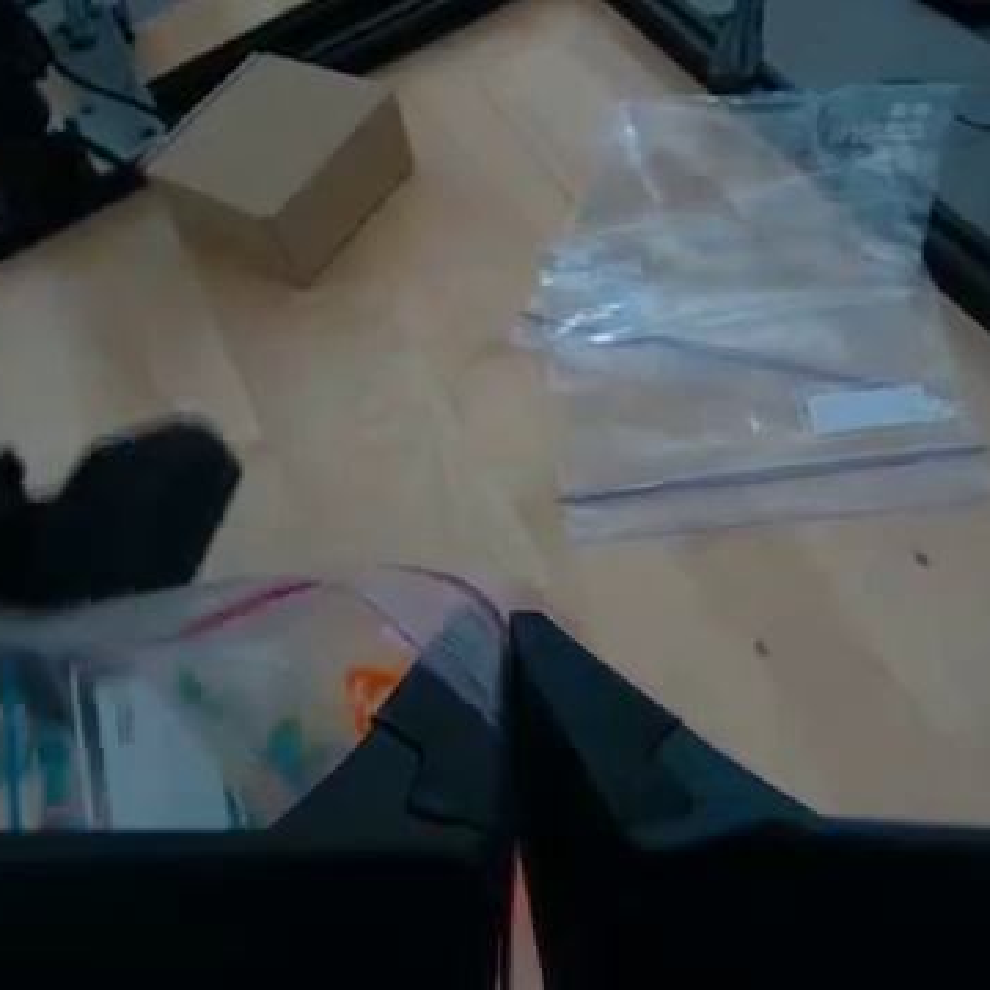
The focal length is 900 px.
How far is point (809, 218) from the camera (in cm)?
41.8
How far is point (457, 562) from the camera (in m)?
0.385
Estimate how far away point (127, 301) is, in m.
0.520
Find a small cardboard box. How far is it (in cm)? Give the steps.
Location: (279, 163)
Endpoints: (210, 242), (356, 78)
Span in pixels = √((356 − 210)² + (242 − 78)²) = 220 px
Physical span ≈ 12.0 cm
Distance from the camera = focal length × physical span ÷ span in pixels = 900 × 12.0 ÷ 220 = 49.1 cm
